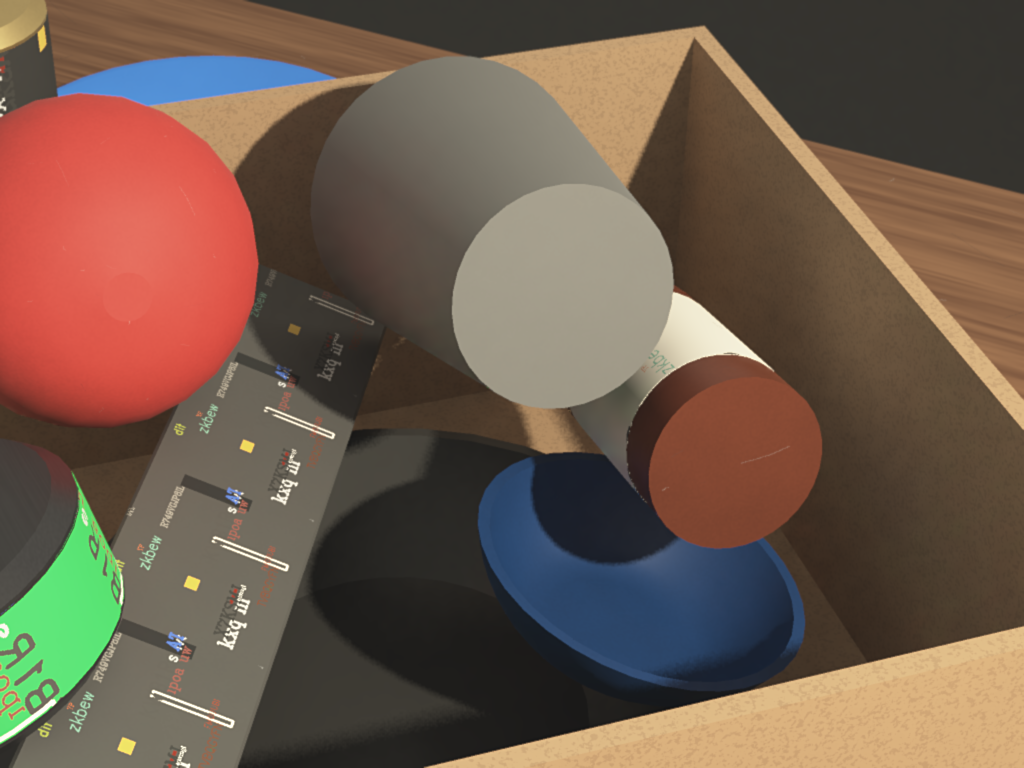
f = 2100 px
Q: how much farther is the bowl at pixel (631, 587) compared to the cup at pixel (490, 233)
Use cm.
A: 7 cm
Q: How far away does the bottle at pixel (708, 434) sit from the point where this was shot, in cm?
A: 50 cm
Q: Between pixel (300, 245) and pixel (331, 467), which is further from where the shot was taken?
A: pixel (300, 245)
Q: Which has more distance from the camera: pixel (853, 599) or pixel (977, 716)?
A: pixel (853, 599)
